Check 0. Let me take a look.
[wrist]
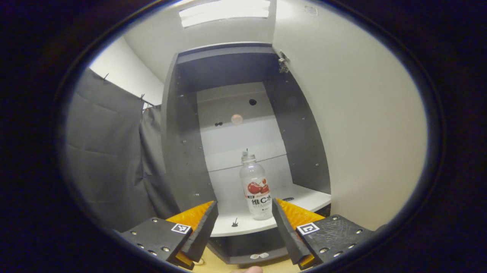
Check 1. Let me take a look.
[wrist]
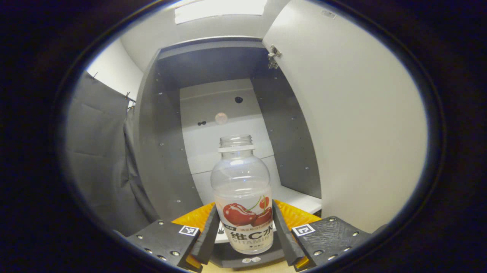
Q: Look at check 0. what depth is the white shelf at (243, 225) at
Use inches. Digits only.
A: 10.0
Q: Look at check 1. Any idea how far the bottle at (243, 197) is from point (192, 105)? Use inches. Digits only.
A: 17.7
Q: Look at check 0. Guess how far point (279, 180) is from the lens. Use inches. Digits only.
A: 20.8
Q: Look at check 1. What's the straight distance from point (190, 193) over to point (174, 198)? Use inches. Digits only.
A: 4.2
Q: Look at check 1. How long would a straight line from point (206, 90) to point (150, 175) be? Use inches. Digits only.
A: 16.7
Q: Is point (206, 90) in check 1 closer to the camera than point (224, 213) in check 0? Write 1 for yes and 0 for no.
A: 0
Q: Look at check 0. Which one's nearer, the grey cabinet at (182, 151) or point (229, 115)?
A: grey cabinet at (182, 151)
